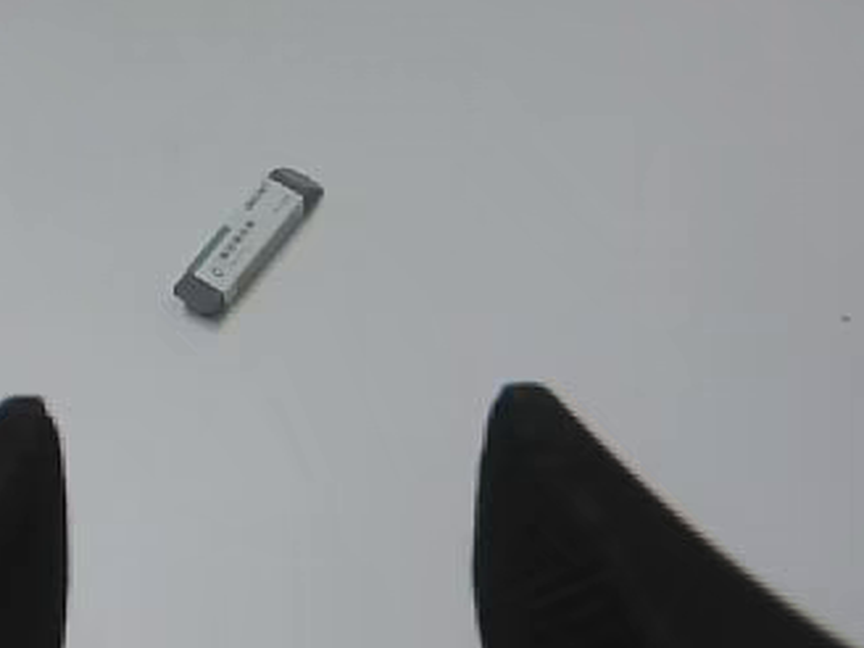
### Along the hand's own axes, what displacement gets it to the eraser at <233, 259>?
left by 0.9 centimetres; down by 10.5 centimetres; forward by 26.5 centimetres

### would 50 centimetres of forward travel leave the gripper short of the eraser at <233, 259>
no

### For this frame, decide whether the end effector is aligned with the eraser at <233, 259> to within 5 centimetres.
no

